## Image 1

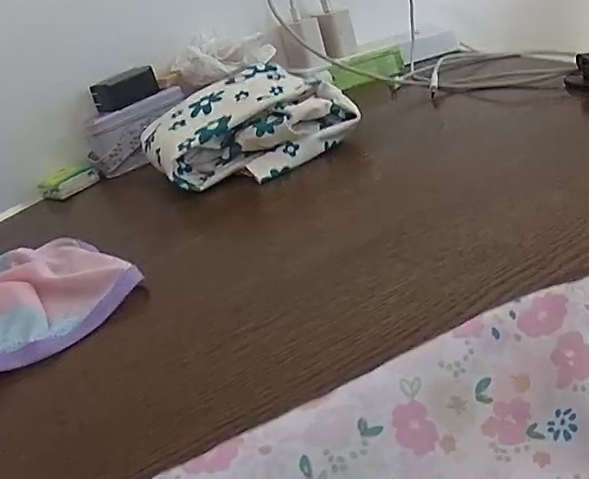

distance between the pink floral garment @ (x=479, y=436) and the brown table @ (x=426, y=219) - 19 centimeters
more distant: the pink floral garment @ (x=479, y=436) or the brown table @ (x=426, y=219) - the brown table
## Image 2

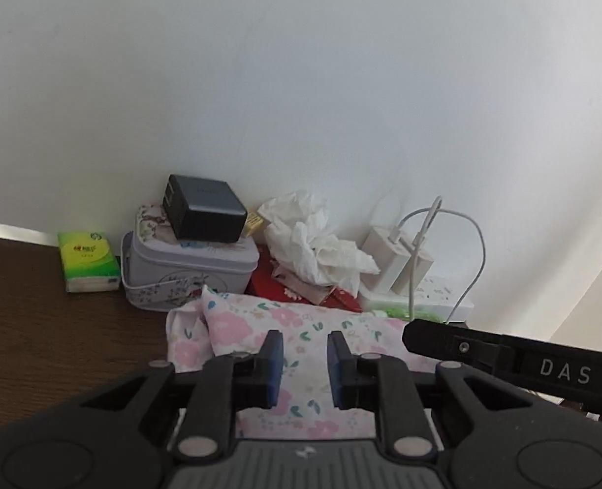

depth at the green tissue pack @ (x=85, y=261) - 27 centimeters
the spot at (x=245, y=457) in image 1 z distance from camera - 18 centimeters
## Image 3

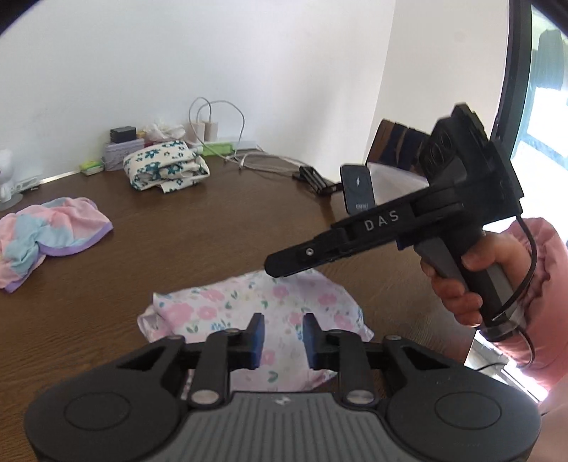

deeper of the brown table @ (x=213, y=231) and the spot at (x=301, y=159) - the spot at (x=301, y=159)
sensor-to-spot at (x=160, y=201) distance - 41 centimeters
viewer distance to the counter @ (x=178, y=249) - 31 centimeters
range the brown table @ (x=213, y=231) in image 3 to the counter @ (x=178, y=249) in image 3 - 6 centimeters
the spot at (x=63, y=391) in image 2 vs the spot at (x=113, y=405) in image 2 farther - the spot at (x=63, y=391) in image 2
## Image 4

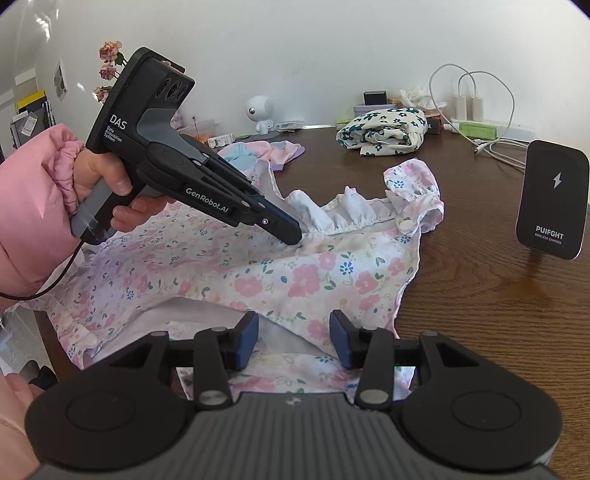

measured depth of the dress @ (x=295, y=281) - 20 centimeters
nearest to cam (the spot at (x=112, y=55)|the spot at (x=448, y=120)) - the spot at (x=448, y=120)
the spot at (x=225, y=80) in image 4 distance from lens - 80 centimeters
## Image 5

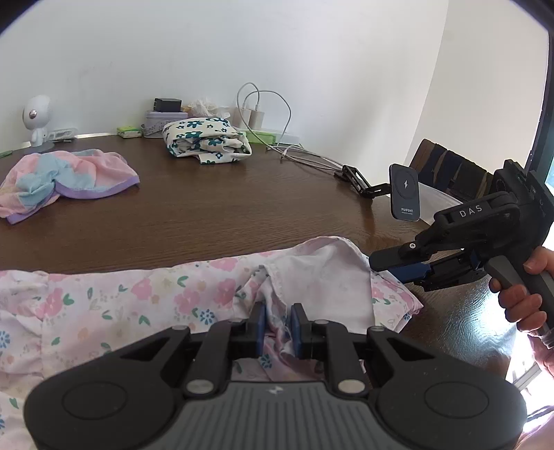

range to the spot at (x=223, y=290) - 16 centimeters
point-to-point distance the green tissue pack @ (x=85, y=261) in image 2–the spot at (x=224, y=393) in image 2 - 25 centimeters
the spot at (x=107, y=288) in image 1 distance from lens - 37 centimeters
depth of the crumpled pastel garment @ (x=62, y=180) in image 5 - 23 centimeters
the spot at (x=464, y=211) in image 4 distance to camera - 25 centimeters
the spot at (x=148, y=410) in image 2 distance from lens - 7 centimeters
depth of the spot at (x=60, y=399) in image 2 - 18 centimeters
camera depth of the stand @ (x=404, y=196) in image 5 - 37 centimeters
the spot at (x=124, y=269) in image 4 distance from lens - 26 centimeters
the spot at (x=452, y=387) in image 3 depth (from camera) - 6 centimeters
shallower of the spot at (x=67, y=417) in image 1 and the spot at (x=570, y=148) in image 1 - the spot at (x=67, y=417) in image 1
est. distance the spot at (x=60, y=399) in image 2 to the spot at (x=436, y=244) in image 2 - 45 centimeters
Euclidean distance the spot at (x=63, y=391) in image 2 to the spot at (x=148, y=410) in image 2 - 17 centimeters
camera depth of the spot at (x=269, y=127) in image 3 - 84 centimeters
